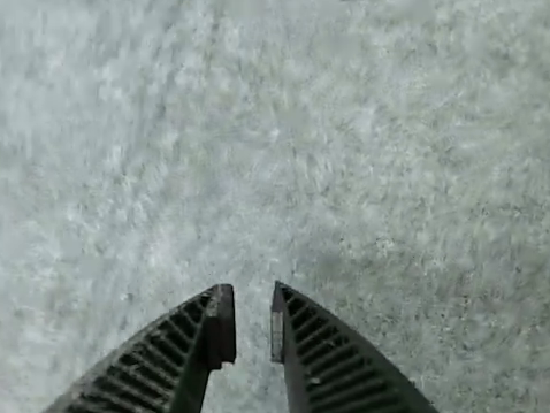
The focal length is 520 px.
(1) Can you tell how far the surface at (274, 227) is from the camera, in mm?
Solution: Around 157 mm.
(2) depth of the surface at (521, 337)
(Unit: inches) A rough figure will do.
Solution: Around 6 in.
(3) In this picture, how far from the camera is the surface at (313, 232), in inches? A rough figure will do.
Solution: Around 6 in.
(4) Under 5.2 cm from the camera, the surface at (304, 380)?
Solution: No.
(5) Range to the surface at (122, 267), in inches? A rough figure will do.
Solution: Around 6 in.
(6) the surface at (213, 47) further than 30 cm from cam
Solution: No.
